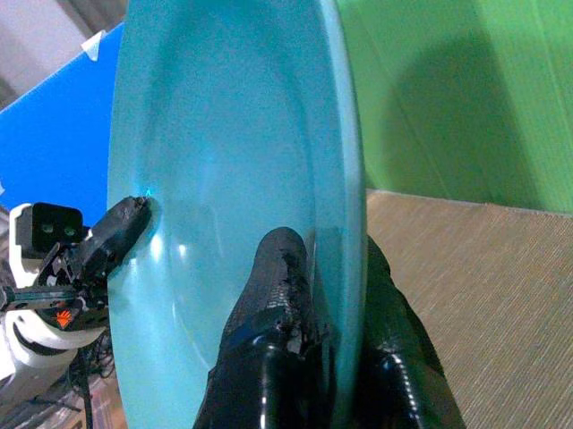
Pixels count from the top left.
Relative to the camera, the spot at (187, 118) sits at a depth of 17.2 cm.
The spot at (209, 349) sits 16.9 cm from the camera.
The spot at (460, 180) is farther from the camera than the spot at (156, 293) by 9.1 cm.
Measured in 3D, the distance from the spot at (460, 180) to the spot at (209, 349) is 24.3 cm.
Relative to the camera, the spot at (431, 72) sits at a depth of 24.9 cm.
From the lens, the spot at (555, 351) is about 19.7 cm away.
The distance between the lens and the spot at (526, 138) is 23.1 cm.
